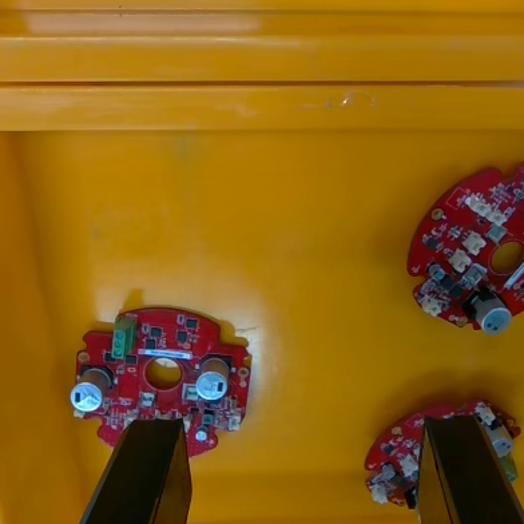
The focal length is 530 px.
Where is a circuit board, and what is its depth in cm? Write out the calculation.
Pixel: (133, 384)
Edges: (76, 368), (247, 391)
Span in pixels = √((247 - 76)² + (391 - 368)²) = 173 px
Real span ≈ 9.1 cm
Depth = focal length · real span / span in pixels = 530 · 9.1 / 173 = 27.9 cm
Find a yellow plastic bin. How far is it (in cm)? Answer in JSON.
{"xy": [281, 143], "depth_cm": 24.5}
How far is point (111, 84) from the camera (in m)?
0.17
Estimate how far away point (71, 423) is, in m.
0.29
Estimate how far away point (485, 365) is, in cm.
29.6
